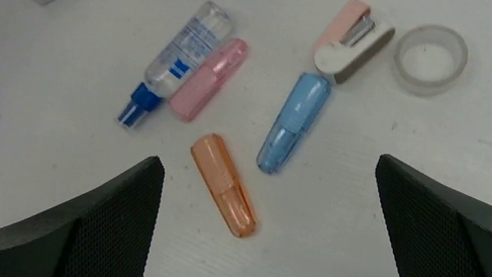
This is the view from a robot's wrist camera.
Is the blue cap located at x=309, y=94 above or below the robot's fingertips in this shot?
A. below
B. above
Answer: B. above
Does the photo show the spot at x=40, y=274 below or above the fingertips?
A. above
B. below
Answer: B. below
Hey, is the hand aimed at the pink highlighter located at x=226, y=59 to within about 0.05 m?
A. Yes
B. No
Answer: B. No
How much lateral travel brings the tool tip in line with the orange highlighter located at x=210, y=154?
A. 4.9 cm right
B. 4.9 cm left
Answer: B. 4.9 cm left
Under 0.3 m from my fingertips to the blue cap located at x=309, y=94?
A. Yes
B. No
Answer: A. Yes
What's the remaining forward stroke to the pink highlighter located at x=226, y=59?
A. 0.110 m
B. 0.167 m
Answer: B. 0.167 m
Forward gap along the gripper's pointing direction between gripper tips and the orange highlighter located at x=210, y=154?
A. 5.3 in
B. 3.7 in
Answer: B. 3.7 in
